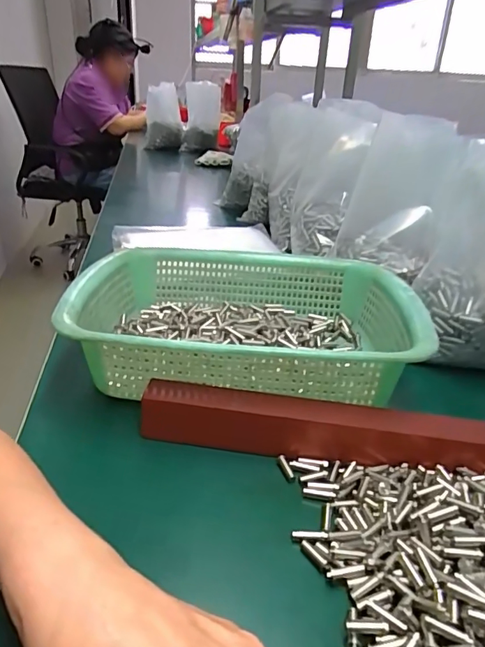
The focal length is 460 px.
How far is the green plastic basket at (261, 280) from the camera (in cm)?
43.4
